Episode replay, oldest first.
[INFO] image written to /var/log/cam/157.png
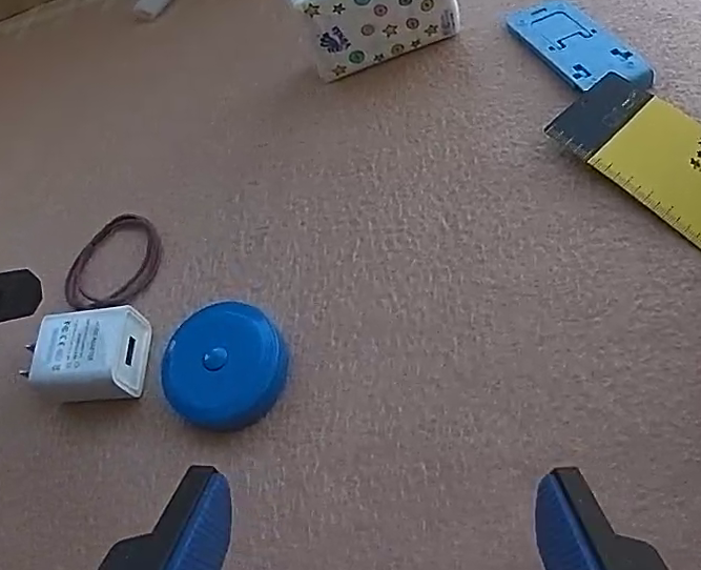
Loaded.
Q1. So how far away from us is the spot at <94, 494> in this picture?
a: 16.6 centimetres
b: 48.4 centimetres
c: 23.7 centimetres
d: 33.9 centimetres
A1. c

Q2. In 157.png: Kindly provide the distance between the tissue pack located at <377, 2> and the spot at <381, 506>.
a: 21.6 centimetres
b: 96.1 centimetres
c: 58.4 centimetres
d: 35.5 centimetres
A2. a

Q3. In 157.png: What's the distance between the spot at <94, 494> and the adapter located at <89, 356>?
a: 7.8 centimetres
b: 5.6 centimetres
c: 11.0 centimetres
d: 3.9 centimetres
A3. b

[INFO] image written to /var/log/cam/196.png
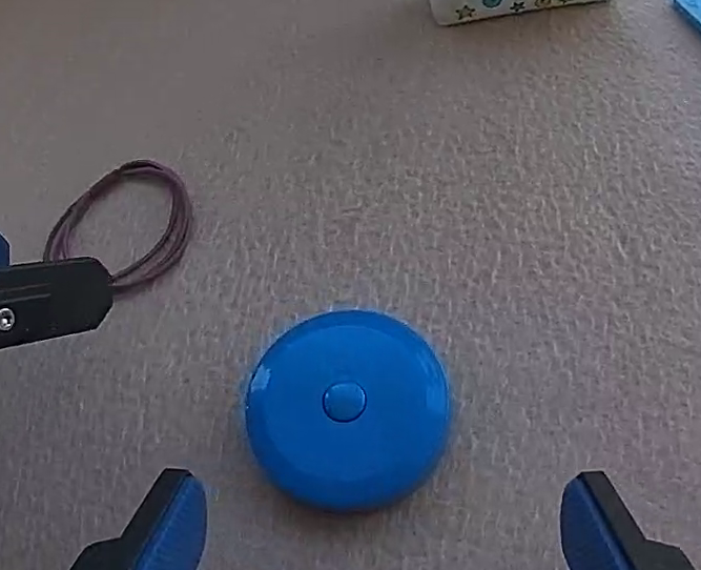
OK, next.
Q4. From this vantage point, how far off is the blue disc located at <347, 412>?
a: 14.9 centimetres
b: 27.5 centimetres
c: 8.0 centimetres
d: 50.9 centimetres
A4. a

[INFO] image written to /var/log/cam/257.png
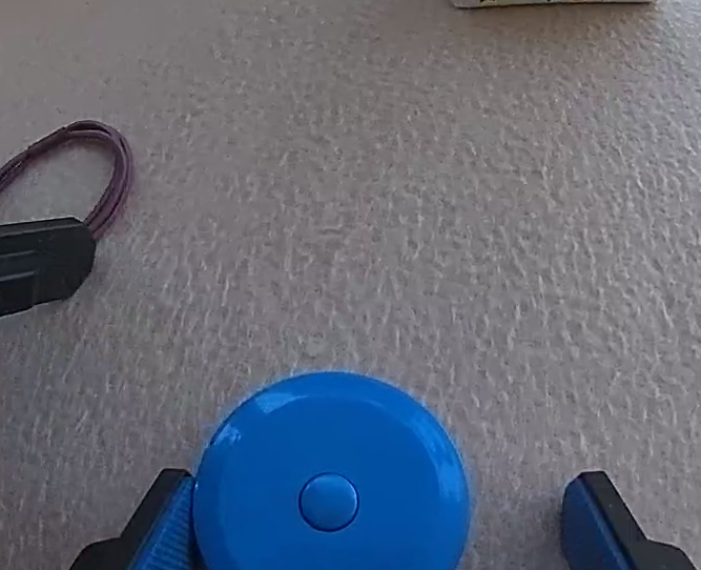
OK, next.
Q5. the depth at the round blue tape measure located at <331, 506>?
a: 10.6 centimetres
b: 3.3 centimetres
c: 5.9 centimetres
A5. a

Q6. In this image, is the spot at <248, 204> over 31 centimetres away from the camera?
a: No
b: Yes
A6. a

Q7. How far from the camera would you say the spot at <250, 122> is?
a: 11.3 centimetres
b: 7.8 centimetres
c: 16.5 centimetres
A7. c

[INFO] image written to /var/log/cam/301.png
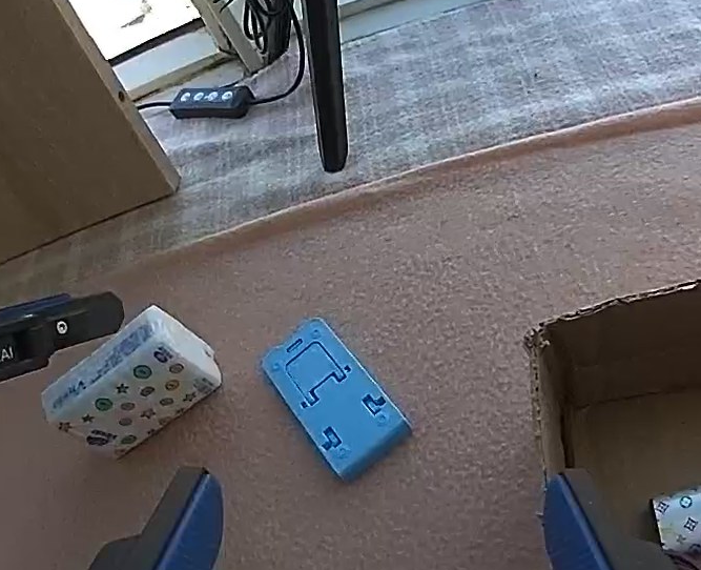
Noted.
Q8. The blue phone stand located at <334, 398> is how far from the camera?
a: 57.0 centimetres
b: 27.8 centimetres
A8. b

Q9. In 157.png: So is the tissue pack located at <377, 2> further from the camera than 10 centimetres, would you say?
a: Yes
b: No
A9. a

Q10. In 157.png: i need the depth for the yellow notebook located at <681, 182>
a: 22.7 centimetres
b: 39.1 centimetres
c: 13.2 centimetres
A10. a

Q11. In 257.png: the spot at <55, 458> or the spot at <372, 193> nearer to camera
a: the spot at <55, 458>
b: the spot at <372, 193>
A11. a

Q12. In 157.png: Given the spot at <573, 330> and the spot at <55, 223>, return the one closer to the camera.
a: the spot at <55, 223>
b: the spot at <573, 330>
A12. b

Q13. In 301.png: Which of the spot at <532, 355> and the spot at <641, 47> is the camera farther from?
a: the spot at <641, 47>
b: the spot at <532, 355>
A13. a

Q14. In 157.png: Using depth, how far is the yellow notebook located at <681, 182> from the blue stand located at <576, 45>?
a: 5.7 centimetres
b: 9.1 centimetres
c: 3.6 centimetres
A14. b

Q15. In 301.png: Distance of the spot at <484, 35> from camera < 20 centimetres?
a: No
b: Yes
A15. a

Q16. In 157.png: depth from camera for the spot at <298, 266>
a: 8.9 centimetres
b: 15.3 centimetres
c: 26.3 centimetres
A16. c

